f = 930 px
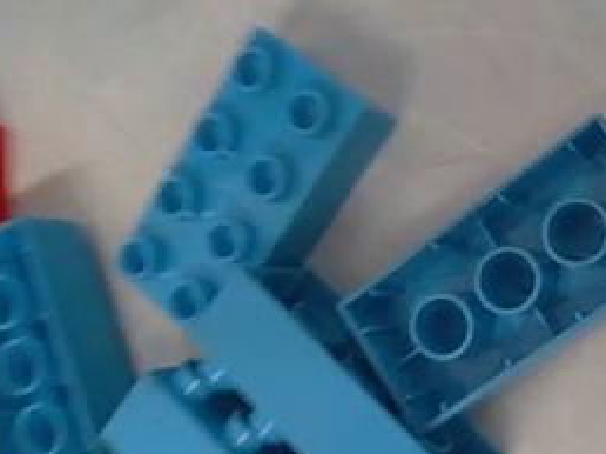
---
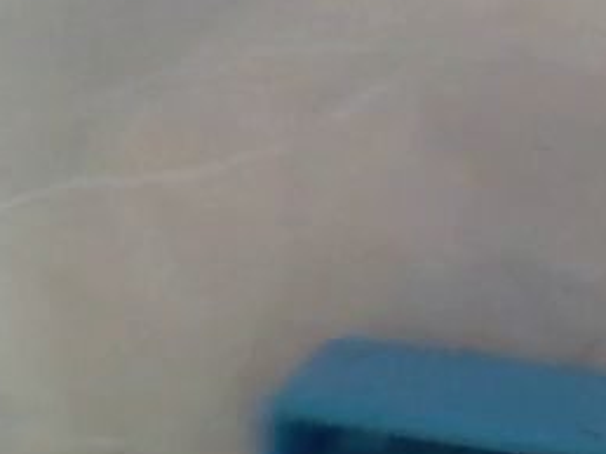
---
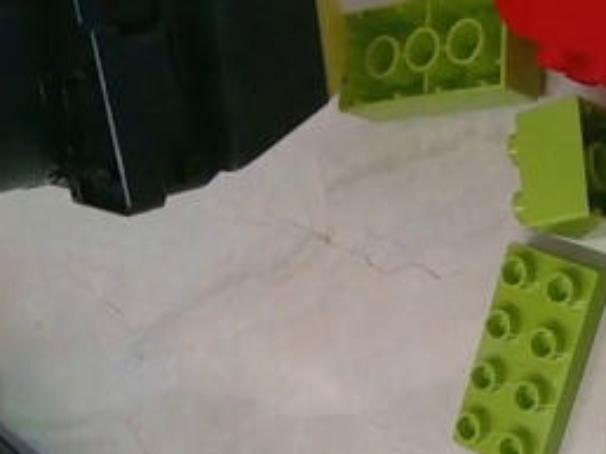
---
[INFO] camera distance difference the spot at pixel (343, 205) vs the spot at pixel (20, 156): 94 millimetres
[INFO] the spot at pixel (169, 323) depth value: 395 millimetres
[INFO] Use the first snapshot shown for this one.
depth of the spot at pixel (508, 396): 194 millimetres
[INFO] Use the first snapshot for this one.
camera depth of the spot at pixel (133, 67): 243 millimetres
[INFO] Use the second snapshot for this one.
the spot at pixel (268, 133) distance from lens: 86 millimetres
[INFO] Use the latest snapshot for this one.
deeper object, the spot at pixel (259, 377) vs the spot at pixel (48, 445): the spot at pixel (48, 445)
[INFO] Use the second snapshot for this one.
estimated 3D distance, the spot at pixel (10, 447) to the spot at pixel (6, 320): 13 millimetres
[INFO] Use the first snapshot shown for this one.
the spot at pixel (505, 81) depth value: 198 millimetres
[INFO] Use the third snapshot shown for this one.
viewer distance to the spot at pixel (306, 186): 344 millimetres
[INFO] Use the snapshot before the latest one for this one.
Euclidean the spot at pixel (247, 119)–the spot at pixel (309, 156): 6 millimetres
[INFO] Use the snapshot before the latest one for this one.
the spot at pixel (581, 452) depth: 62 millimetres
